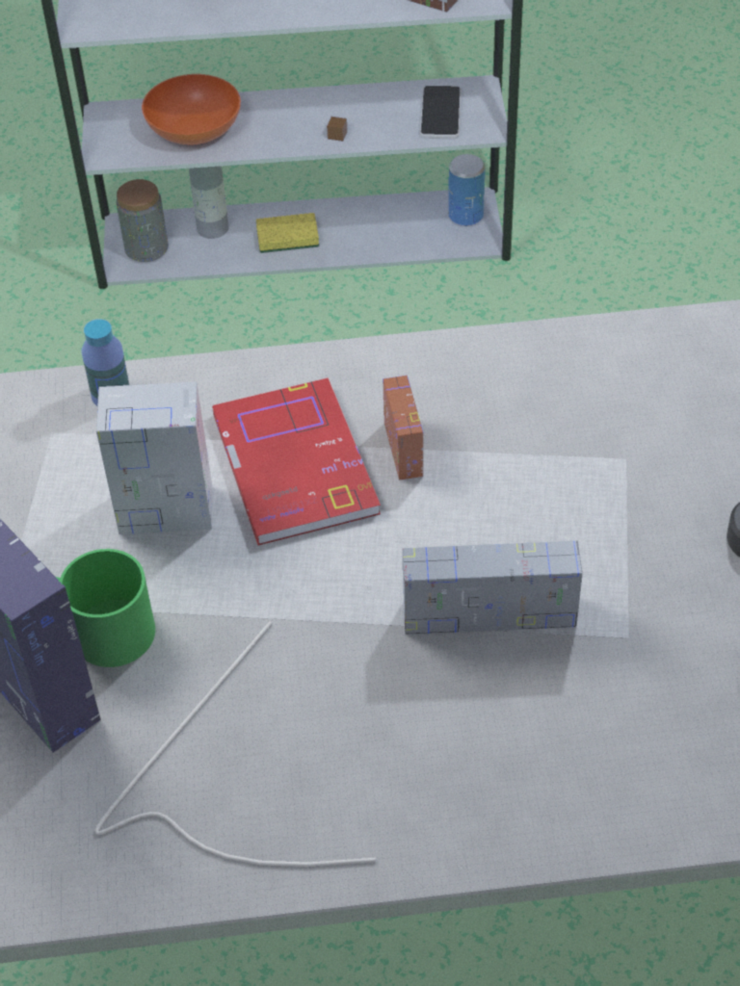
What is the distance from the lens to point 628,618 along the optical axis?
1714 mm

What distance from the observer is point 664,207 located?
3.212 metres

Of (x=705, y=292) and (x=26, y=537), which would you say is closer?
(x=26, y=537)

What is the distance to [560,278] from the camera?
309.3 centimetres

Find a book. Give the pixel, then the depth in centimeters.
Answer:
[295, 461], 184.0 centimeters

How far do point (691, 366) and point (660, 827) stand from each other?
59.7 centimetres

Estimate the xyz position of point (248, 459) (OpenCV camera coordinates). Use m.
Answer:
(-0.132, -0.036, 1.844)

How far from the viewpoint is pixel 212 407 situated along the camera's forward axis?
1898 millimetres

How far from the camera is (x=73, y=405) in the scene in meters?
1.926

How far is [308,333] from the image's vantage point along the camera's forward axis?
9.903 feet

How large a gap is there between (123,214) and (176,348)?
269mm

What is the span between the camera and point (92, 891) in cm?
153.5

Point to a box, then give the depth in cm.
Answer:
(491, 587), 165.3 cm

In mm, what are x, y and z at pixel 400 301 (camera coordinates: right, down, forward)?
(54, -343, 3065)

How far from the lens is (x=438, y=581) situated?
1642 millimetres

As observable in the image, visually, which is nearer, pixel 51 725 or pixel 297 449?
pixel 51 725

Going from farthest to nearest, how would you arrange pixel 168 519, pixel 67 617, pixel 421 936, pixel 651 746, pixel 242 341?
pixel 242 341 → pixel 421 936 → pixel 168 519 → pixel 651 746 → pixel 67 617

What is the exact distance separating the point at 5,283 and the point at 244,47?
0.820 meters

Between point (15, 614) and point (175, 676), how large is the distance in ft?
0.828
